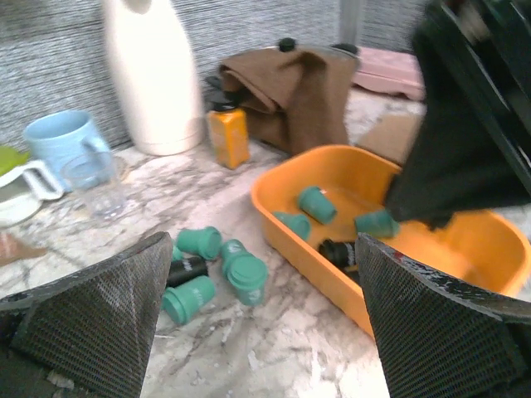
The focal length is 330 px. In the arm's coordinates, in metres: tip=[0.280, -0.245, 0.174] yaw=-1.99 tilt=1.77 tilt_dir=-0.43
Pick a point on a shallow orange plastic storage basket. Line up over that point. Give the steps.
Shallow orange plastic storage basket: pixel (479, 249)
Where the gripper would land: (265, 388)
Gap right in the picture ≈ 0.214 m
Gap up in the picture ≈ 0.110 m
Picture right, in the arm's axes = (cos(yaw), sin(yaw)) = (cos(-1.99), sin(-1.99)) = (-0.407, -0.913)
Picture up, in the arm's axes = (-sin(yaw), cos(yaw)) = (0.913, -0.407)
Move = gap right * picture right + gap up * picture up = 0.214 * (-0.407, -0.913) + 0.110 * (0.913, -0.407) = (0.013, -0.240) m
Goal = tip + move = (0.280, -0.245) + (0.013, -0.240) = (0.293, -0.485) m
Length of the move = sqrt(0.013^2 + (-0.240)^2) = 0.240 m
Already lined up (within 0.02 m)? 0.240 >= 0.02, so no
